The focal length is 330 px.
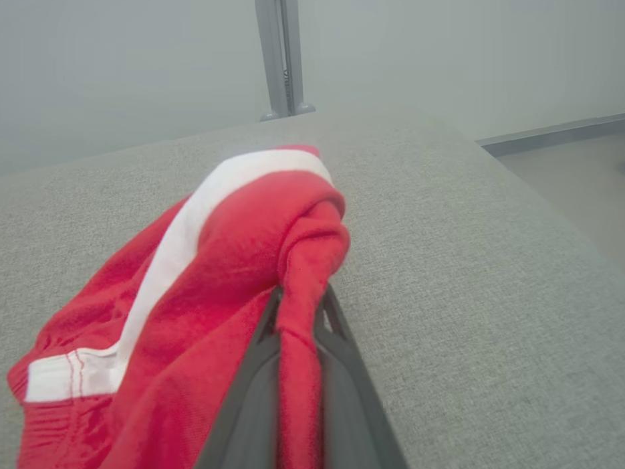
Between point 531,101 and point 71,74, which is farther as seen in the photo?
point 531,101

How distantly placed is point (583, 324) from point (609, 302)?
0.02 metres

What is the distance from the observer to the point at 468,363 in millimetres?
153

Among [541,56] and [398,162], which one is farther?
[541,56]

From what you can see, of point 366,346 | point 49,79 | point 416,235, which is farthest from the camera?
point 49,79

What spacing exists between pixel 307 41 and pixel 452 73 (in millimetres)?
308

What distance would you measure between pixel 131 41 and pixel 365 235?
48.8 cm

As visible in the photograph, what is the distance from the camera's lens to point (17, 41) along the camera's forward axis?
1.382 ft

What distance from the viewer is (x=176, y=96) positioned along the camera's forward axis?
536mm

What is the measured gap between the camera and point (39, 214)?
9.17 inches

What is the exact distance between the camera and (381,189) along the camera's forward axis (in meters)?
0.24

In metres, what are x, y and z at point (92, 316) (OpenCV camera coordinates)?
(-0.101, 0.038, 0.144)

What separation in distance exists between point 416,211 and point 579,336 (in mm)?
109

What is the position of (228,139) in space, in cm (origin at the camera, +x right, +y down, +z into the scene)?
(-7.9, -8.9, 30.6)

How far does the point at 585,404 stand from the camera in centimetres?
13.8

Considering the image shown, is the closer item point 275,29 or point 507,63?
point 275,29

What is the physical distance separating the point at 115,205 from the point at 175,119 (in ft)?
1.25

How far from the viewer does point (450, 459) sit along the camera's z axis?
5.03 inches

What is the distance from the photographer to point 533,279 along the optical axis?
0.600ft

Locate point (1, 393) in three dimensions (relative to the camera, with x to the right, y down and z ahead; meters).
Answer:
(-0.149, 0.076, 0.144)

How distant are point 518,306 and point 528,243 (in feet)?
0.16

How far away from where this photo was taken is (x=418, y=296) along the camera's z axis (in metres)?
0.18

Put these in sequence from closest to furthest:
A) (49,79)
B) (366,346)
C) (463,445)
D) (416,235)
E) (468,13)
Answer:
(463,445) < (366,346) < (416,235) < (49,79) < (468,13)
